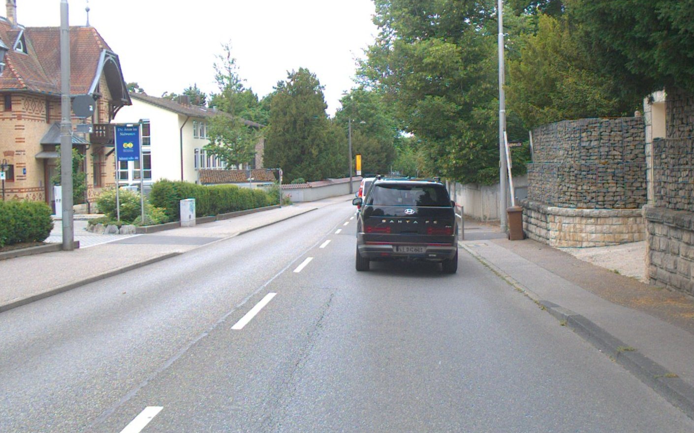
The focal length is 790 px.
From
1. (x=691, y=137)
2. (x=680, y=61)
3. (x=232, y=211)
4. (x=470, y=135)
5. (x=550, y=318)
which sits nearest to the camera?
(x=680, y=61)

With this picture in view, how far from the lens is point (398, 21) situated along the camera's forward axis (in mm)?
33426

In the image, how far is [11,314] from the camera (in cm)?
1081

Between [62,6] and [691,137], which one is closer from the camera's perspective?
[691,137]

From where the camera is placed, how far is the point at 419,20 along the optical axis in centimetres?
3383

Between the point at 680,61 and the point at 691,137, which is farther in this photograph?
the point at 691,137

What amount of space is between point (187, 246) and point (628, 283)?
1427 cm

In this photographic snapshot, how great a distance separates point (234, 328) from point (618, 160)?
12.3 meters

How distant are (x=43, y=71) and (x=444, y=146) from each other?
2629 cm

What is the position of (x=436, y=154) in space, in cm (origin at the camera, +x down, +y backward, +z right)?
(-254, -3367, 381)

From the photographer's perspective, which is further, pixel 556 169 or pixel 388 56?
pixel 388 56

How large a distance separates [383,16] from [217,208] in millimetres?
13682

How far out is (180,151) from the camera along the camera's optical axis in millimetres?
75111

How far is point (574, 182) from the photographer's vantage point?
61.2 ft

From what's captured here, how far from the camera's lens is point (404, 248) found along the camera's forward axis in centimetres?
1377

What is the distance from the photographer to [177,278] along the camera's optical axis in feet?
47.8

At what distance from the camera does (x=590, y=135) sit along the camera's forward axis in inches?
724

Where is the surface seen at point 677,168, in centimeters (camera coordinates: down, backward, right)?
(-68, -1148, 487)

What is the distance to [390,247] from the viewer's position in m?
13.8

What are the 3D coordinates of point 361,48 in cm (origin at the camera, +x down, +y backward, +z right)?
(-744, -3678, 66)

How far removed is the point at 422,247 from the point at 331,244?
8400 millimetres

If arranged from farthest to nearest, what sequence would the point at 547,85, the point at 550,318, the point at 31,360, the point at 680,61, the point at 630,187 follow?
the point at 547,85 → the point at 630,187 → the point at 550,318 → the point at 680,61 → the point at 31,360

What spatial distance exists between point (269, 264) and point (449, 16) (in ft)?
65.5
